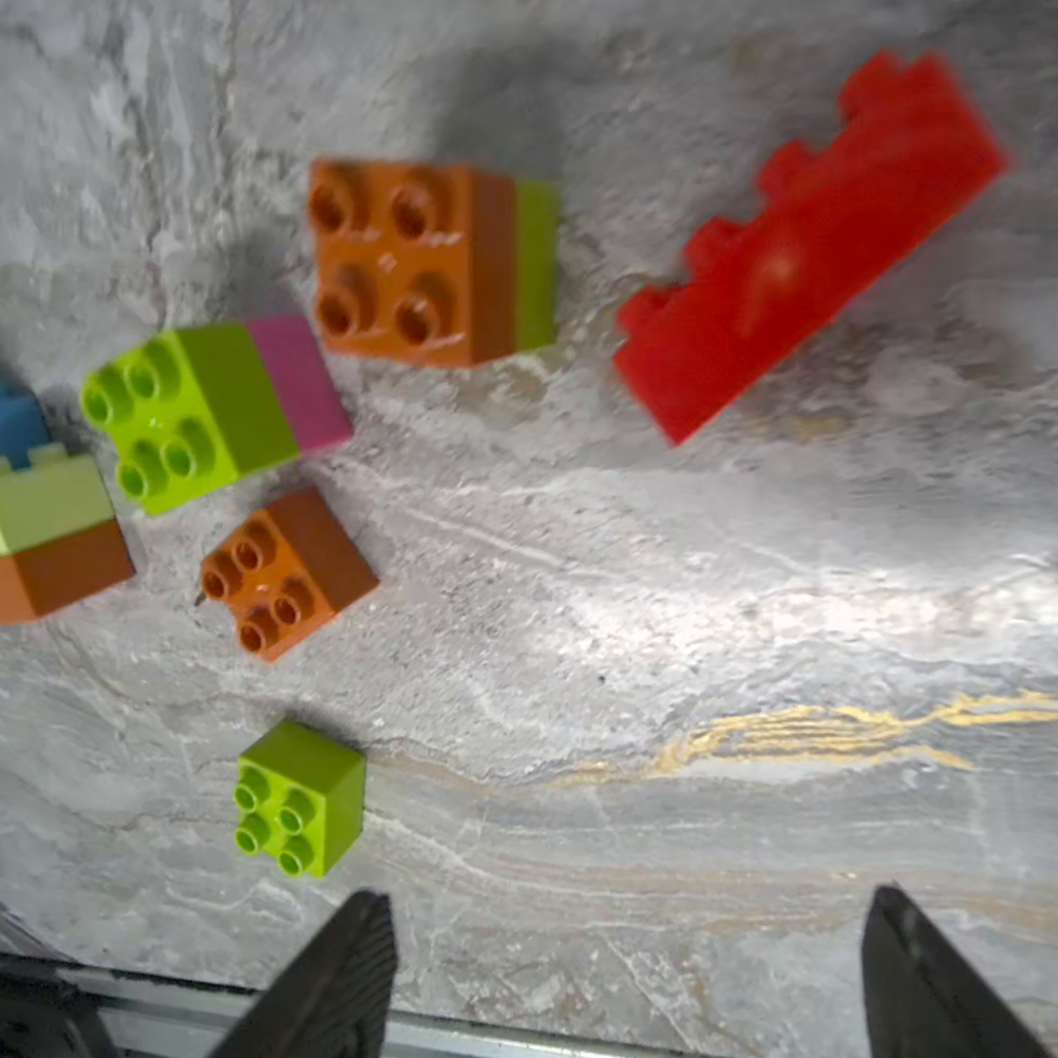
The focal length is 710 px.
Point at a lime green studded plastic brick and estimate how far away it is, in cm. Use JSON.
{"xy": [180, 399], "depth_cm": 15.2}
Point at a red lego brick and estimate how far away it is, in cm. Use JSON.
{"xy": [855, 202], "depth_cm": 10.6}
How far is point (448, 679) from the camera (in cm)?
20.3
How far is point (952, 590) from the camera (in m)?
0.15
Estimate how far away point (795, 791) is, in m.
0.18
